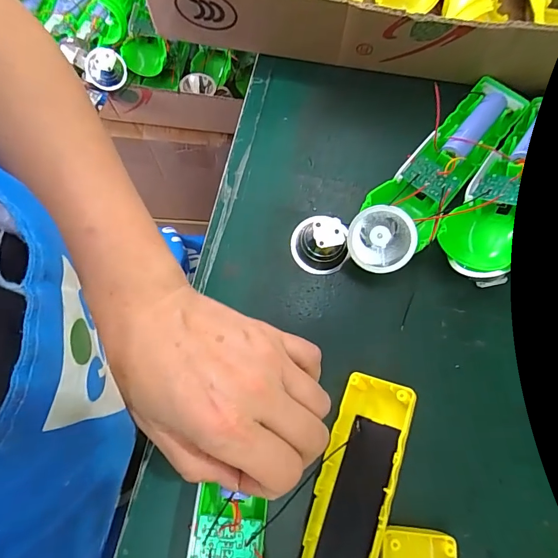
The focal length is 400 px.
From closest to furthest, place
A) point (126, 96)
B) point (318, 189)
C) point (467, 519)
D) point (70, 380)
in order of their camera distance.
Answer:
point (70, 380) < point (467, 519) < point (318, 189) < point (126, 96)

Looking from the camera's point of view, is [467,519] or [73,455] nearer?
[73,455]

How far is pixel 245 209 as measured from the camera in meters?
0.299

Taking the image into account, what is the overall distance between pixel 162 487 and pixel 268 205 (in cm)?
20.4

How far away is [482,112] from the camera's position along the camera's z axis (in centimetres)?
29.1

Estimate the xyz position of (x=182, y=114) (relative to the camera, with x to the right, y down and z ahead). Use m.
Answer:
(-0.126, -0.215, 0.517)

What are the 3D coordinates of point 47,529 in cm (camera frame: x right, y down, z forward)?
(-9.5, 10.2, 16.2)

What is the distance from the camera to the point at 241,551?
0.218m

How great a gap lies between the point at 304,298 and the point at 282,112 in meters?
0.155

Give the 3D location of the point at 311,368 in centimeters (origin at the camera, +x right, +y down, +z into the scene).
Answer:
(1.8, 5.0, 22.0)

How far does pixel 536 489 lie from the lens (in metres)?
0.249

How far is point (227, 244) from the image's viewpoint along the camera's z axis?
292 mm

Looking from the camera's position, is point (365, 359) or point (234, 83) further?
point (234, 83)

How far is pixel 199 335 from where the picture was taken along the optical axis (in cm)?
19.7

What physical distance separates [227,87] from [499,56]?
0.344 meters

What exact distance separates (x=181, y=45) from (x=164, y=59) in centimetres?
4.3

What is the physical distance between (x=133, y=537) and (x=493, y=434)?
9.31 inches

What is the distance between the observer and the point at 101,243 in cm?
19.8

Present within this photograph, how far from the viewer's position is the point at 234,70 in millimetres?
539

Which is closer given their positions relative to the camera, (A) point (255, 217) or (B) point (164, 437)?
(B) point (164, 437)

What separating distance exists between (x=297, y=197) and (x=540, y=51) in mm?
204

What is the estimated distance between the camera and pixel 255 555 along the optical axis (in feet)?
0.717

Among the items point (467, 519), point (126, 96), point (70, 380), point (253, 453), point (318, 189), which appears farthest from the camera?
point (126, 96)
